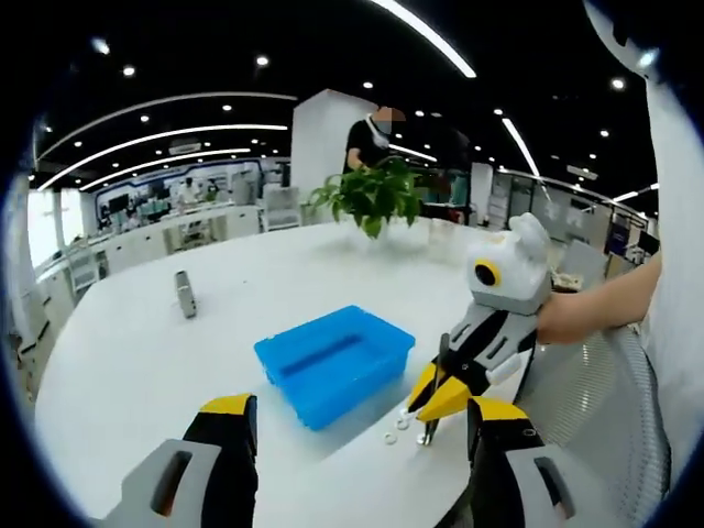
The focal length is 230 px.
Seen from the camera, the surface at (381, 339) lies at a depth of 0.320 meters.
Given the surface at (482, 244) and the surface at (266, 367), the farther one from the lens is the surface at (266, 367).
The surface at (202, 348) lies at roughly 0.298 meters from the camera.
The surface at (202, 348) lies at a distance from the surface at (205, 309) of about 0.137 meters.
